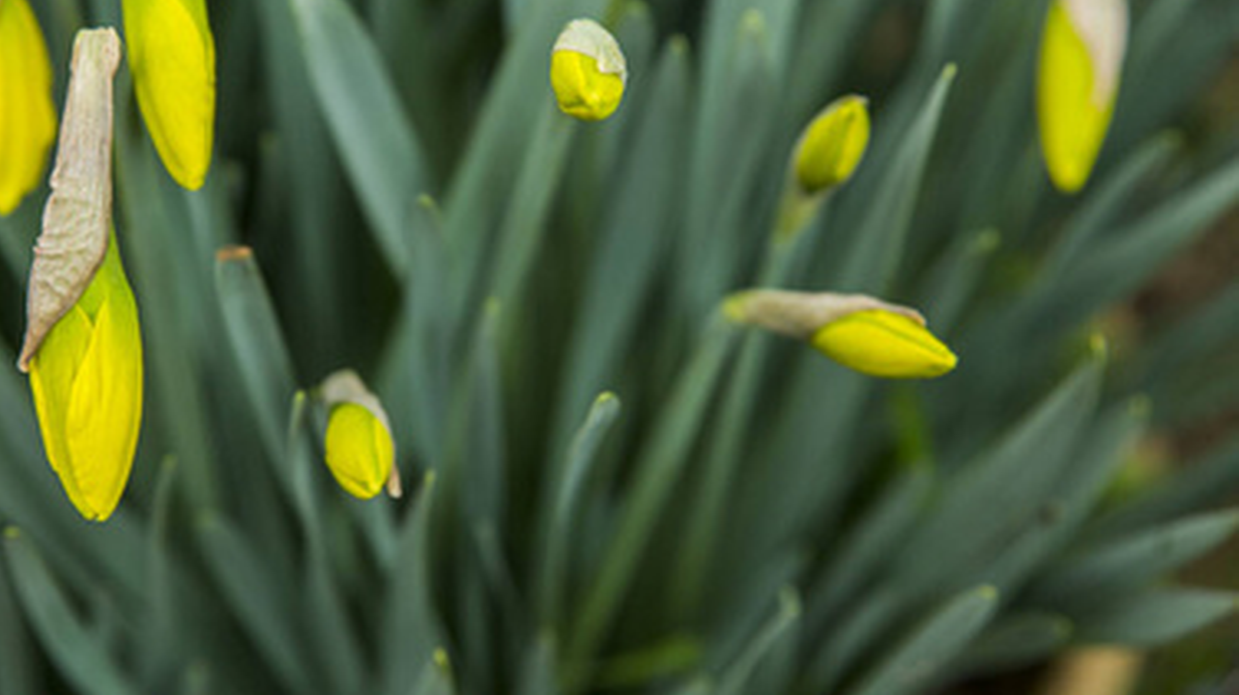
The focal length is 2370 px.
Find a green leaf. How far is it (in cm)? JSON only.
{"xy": [551, 8], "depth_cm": 29.0}
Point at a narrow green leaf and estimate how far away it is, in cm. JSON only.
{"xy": [360, 113], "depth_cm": 29.1}
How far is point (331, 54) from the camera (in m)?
0.28
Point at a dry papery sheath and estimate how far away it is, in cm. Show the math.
Position in the image: (77, 192)
Endpoints: (28, 370), (107, 31)
Span in pixels = sqrt((107 - 28)**2 + (370 - 31)**2) = 348 px
True span ~ 3.4 cm
Distance = focal length * true span / span in pixels = 2370 * 3.4 / 348 = 23.2 cm
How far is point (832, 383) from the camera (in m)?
0.32
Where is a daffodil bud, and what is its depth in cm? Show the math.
Position in the image: (84, 301)
Endpoints: (84, 34), (87, 518)
Span in pixels = sqrt((87 - 84)**2 + (518 - 34)**2) = 484 px
True span ~ 4.9 cm
Distance = focal length * true span / span in pixels = 2370 * 4.9 / 484 = 24.0 cm
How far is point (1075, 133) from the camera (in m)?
0.28
